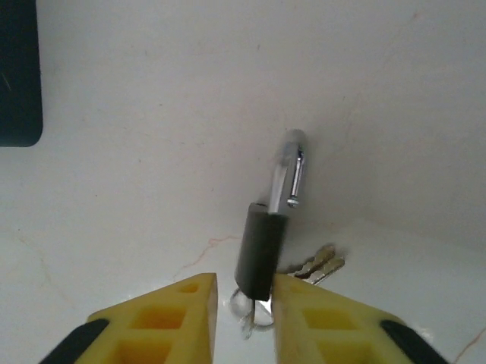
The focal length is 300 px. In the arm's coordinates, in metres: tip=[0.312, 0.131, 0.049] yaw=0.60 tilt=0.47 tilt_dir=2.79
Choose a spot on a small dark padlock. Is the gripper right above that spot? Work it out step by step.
Small dark padlock: pixel (260, 254)
Spot straight below the gripper: (256, 272)
Error right in the image ≈ 0.002 m
Error up in the image ≈ 0.006 m
Image right, in the arm's axes = (cos(yaw), sin(yaw)) = (cos(0.60), sin(0.60)) = (0.825, 0.565)
Image up, in the arm's axes = (-sin(yaw), cos(yaw)) = (-0.565, 0.825)
Move = error right × image right + error up × image up = 0.002 × (0.825, 0.565) + 0.006 × (-0.565, 0.825) = (-0.002, 0.006) m
Target = tip + move = (0.312, 0.131) + (-0.002, 0.006) = (0.310, 0.137) m
Distance to move = √((-0.002)² + 0.006²) = 0.006 m
Lined up (within 0.02 m)? 0.006 < 0.02, so yes
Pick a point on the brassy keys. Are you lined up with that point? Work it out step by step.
Brassy keys: pixel (315, 265)
Spot straight below the gripper: (256, 272)
Error right in the image ≈ 0.020 m
Error up in the image ≈ -0.003 m
Image right, in the arm's axes = (cos(yaw), sin(yaw)) = (cos(0.60), sin(0.60)) = (0.825, 0.565)
Image up, in the arm's axes = (-sin(yaw), cos(yaw)) = (-0.565, 0.825)
Move = error right × image right + error up × image up = 0.020 × (0.825, 0.565) + (-0.003) × (-0.565, 0.825) = (0.018, 0.009) m
Target = tip + move = (0.312, 0.131) + (0.018, 0.009) = (0.330, 0.140) m
Distance to move = √(0.018² + 0.009²) = 0.02012 m
Lined up (within 0.02 m)? 0.02012 ≥ 0.02, so no
